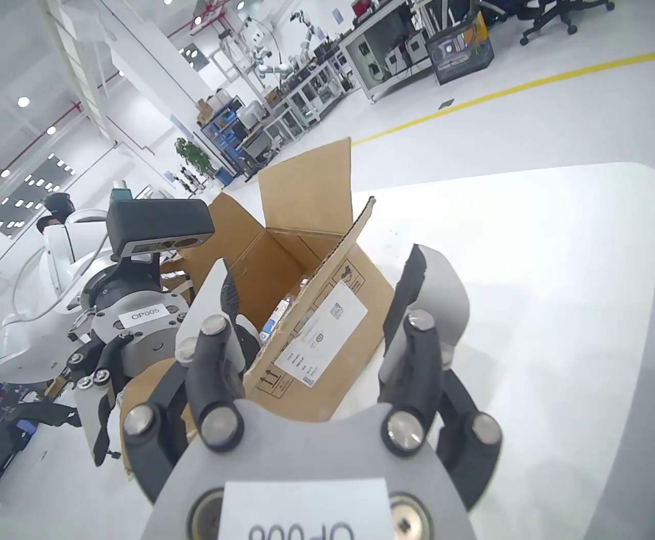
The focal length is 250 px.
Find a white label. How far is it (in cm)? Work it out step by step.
Location: (323, 333)
Opposite edges: (292, 376), (355, 295)
Span in pixels = √((355 − 292)² + (376 − 295)²) = 103 px
Actual span ≈ 12.9 cm
Distance from the camera = focal length × actual span ÷ span in pixels = 250 × 12.9 ÷ 103 = 31.3 cm
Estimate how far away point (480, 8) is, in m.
2.460
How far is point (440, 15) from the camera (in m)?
2.240
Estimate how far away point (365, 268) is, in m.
0.335
